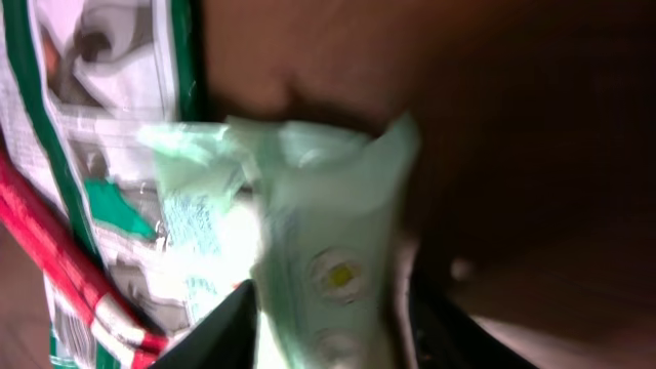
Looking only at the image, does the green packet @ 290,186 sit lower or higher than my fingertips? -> higher
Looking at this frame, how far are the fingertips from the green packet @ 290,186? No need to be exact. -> 38 millimetres
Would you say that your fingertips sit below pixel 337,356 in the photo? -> no
